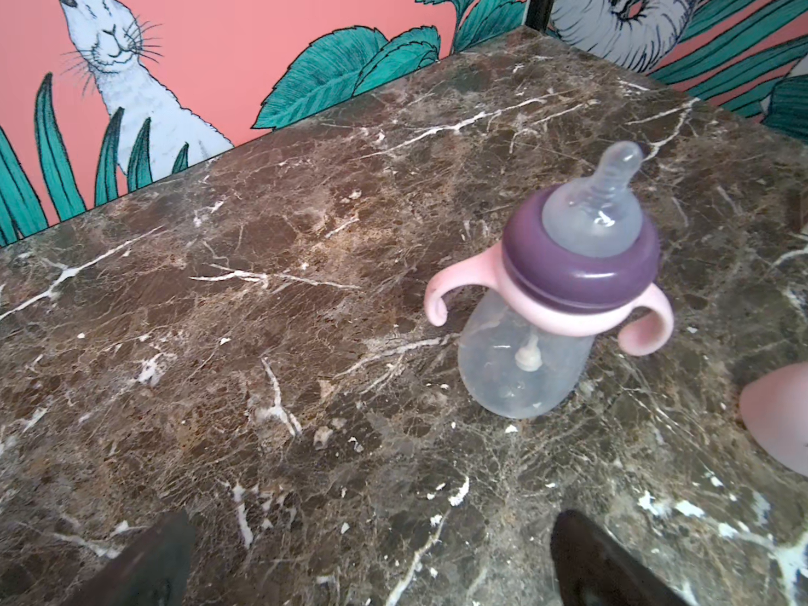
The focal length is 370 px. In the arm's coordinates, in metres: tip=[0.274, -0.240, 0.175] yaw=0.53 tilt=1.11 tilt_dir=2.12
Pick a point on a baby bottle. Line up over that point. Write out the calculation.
Baby bottle: at (566, 275)
Going straight down, the gripper lands at: (379, 575)
Gap right in the image ~ 0.084 m
Gap up in the image ~ 0.091 m
Image right, in the arm's axes = (cos(yaw), sin(yaw)) = (cos(0.53), sin(0.53)) = (0.863, 0.506)
Image up, in the arm's axes = (-sin(yaw), cos(yaw)) = (-0.506, 0.863)
Move = gap right * image right + gap up * image up = 0.084 * (0.863, 0.506) + 0.091 * (-0.506, 0.863) = (0.026, 0.121) m
Goal = tip + move = (0.274, -0.240) + (0.026, 0.121) = (0.300, -0.119) m
Distance to move = sqrt(0.026**2 + 0.121**2) = 0.124 m
Already lined up (within 0.02 m)? 0.124 >= 0.02, so no
